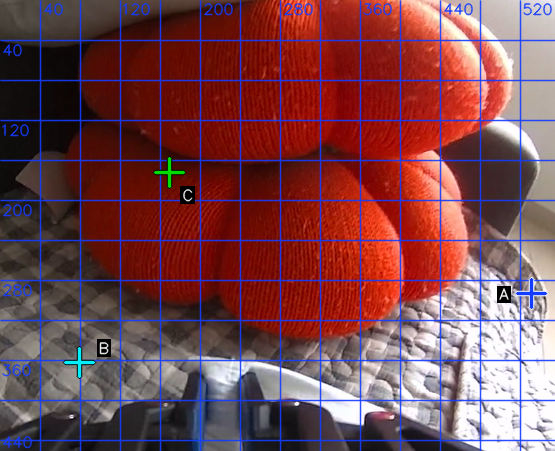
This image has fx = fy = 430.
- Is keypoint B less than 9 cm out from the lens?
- Nope.
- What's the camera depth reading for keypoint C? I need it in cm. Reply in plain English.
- Roughly 28.0 cm from the viewpoint.
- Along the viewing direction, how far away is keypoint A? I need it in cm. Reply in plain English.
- Roughly 48.7 cm.
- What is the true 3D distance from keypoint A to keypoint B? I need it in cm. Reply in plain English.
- About 51.7 cm apart.
